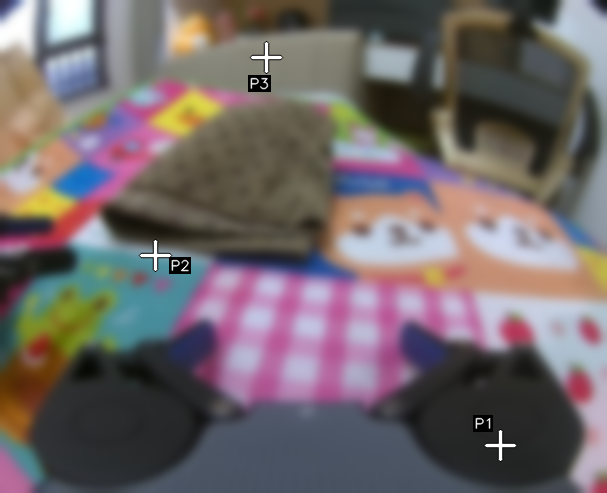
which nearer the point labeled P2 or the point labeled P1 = point labeled P1
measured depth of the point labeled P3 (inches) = 45
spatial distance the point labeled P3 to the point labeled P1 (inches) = 61
